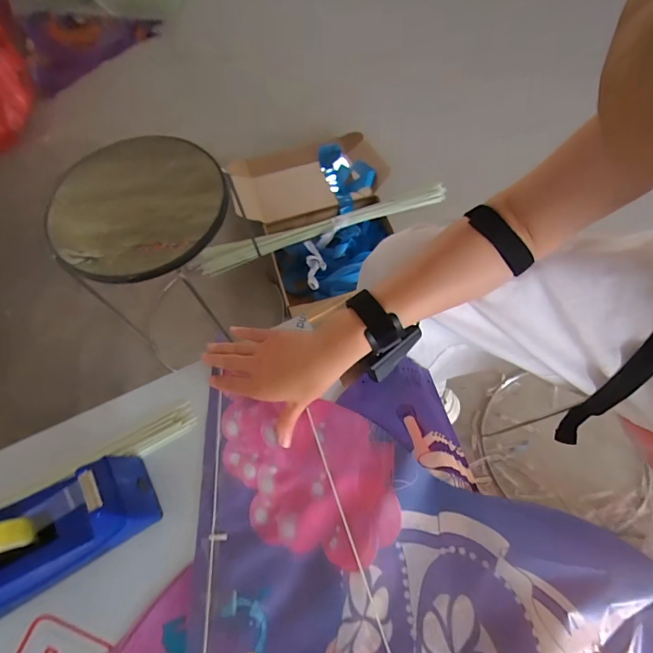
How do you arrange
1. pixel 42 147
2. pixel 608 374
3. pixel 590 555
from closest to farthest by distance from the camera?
1. pixel 590 555
2. pixel 608 374
3. pixel 42 147

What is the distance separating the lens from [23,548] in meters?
0.31

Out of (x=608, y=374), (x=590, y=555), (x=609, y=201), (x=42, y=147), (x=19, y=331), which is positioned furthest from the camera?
(x=42, y=147)

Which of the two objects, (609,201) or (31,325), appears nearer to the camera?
(609,201)

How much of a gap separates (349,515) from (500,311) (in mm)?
262

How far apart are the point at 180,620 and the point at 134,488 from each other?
12.8 cm

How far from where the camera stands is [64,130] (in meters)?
1.43

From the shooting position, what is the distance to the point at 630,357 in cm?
39.4

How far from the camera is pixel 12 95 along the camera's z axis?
1301 mm

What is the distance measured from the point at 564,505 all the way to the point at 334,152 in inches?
46.38

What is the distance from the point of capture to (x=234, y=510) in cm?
39.1

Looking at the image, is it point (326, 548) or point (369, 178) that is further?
point (369, 178)

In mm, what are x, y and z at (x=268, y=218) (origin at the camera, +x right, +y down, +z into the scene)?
(-199, -373, 1316)

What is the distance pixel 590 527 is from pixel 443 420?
0.16 m

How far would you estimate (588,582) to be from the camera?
346mm

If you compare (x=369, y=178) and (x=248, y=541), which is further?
(x=369, y=178)

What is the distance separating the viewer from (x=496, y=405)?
88.2 cm

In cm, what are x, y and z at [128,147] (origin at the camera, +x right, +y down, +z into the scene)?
(-35.6, -32.0, 68.4)

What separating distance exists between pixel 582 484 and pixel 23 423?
131.4cm

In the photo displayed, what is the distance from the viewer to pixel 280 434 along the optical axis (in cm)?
41.2

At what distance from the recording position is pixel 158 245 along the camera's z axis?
57.6cm

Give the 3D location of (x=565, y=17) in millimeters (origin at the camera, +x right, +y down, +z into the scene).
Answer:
(238, -308, 379)

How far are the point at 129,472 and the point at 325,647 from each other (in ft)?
0.80
